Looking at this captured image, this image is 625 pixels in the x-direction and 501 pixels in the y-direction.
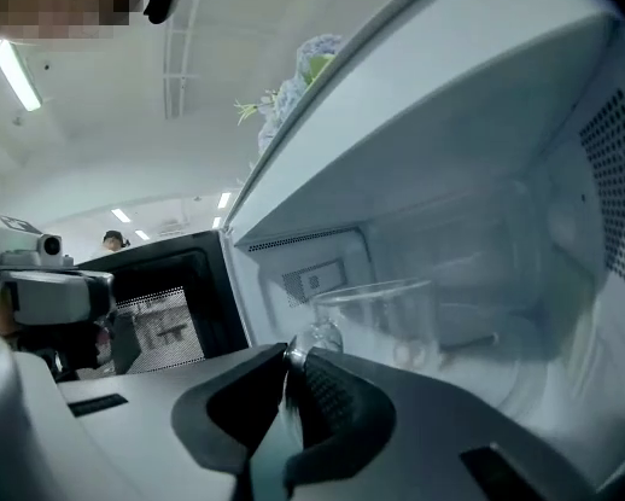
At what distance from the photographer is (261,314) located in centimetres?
23.4

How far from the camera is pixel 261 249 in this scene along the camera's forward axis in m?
0.240

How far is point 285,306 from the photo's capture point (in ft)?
0.848

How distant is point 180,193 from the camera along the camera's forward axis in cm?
224.9

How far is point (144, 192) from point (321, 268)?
295.2 cm

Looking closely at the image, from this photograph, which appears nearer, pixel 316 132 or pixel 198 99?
pixel 316 132

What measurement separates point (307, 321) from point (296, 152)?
25.5cm

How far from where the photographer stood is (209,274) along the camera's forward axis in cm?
21.2

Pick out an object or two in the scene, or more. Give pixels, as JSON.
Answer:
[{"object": "clear cup", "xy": [381, 312]}]

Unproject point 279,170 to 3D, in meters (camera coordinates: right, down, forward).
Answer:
(-0.018, -0.045, 0.097)

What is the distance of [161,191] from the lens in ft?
6.708

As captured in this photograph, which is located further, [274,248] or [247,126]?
[247,126]

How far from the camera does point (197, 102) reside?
189.7 cm

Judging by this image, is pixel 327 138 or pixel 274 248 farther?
pixel 274 248

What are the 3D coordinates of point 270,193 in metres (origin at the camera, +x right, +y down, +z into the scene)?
(-0.027, -0.037, 0.113)

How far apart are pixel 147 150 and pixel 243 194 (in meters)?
3.084

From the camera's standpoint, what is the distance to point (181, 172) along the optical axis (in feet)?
7.177

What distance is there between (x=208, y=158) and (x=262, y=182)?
308.2 cm
